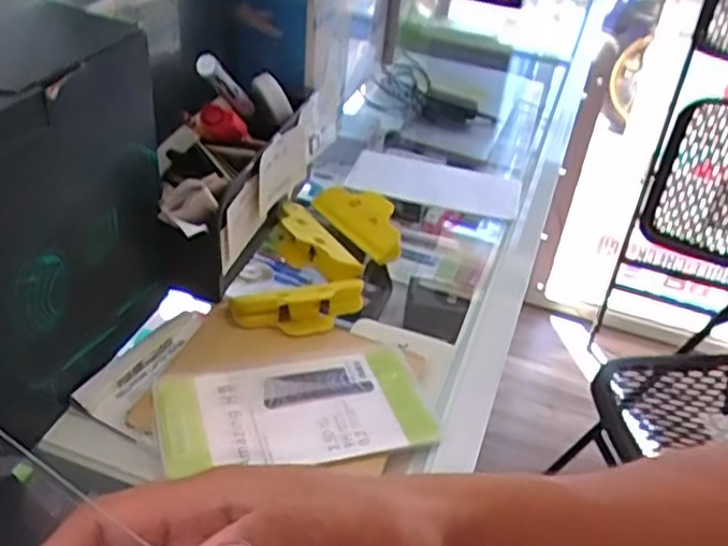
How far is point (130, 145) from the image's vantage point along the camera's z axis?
1.380 ft

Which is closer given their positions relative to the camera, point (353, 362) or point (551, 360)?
point (353, 362)

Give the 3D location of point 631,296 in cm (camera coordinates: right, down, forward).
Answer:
(74.3, 6.4, 199.9)

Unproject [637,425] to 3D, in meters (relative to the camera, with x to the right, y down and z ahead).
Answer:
(0.507, 0.282, 1.337)

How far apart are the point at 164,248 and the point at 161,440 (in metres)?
0.13

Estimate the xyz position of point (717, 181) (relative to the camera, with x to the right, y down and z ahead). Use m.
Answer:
(0.859, -0.223, 1.752)

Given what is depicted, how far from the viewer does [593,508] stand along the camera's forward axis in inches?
12.21

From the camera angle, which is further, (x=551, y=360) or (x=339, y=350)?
(x=551, y=360)

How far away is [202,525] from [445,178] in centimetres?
52.7

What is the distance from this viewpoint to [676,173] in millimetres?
1771

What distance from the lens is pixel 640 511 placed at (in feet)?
1.06

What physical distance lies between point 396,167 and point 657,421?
894 millimetres

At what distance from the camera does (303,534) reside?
7.75 inches

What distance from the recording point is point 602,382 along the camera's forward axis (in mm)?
1476

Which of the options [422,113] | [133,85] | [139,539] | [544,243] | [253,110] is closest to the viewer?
[139,539]

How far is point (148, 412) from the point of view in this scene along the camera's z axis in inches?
17.02

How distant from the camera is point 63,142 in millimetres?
363

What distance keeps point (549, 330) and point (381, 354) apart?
179.1cm

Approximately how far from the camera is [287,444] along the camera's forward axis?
42.0cm

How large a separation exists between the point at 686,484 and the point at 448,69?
0.84 metres

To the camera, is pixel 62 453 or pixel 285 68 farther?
pixel 285 68

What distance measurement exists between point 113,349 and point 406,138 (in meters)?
0.75

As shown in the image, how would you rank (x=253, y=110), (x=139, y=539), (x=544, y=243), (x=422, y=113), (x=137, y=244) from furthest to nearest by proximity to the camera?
(x=544, y=243)
(x=422, y=113)
(x=253, y=110)
(x=137, y=244)
(x=139, y=539)
